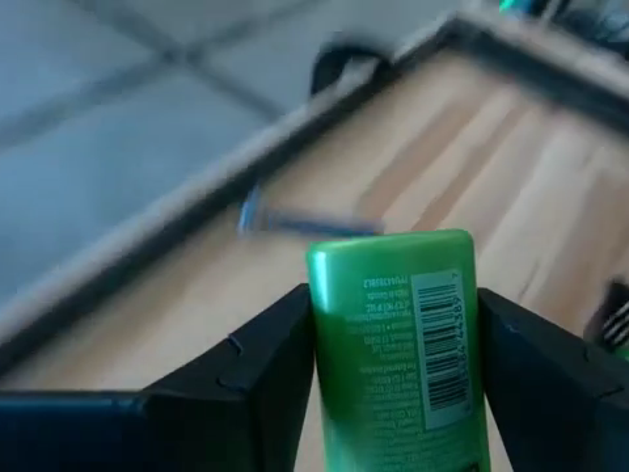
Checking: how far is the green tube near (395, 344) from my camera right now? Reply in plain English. I'd estimate 3.2 inches.
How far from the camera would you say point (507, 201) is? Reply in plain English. It's about 15.6 inches away.
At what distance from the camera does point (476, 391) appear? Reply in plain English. The camera is 3.3 inches from point (476, 391).
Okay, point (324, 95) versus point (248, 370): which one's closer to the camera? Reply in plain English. Point (248, 370), I think.
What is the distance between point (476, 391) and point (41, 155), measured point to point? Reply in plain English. 69.8 inches or so.
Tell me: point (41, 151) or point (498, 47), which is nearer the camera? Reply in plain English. Closer: point (498, 47)
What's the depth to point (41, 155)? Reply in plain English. The depth is 60.6 inches.
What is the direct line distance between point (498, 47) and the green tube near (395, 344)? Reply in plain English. 23.2 inches or so.
